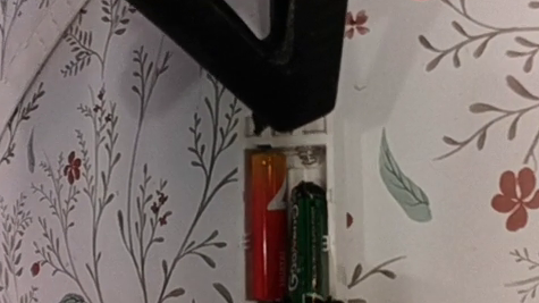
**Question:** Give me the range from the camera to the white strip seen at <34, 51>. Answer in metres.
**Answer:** 0.19 metres.

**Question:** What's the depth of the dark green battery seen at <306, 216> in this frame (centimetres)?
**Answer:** 10 centimetres.

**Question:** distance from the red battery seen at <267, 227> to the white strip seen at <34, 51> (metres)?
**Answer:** 0.18 metres.

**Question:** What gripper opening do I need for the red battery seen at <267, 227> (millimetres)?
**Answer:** 11 millimetres.

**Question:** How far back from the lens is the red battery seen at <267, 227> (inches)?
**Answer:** 4 inches.

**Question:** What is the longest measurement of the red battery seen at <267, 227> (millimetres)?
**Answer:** 43 millimetres.

